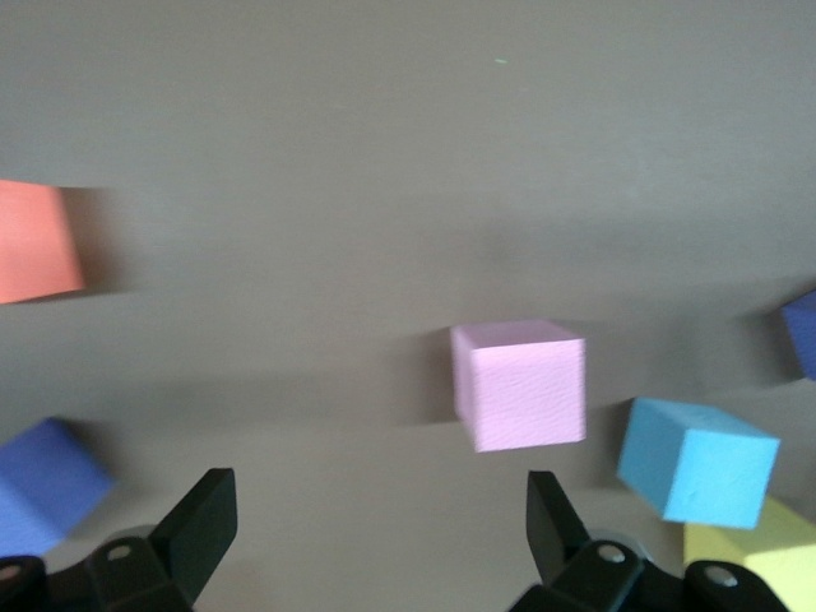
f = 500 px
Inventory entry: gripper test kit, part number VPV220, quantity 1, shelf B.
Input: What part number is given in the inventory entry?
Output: The part number given is VPV220.
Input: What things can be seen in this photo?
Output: Several coloured blocks lie on a plain grey surface, with two black gripper fingers at the bottom edge.
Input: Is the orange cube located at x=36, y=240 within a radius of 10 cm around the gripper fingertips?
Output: no
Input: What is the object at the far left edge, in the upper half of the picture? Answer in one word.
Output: Cube
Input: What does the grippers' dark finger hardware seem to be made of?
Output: Black plastic or metal
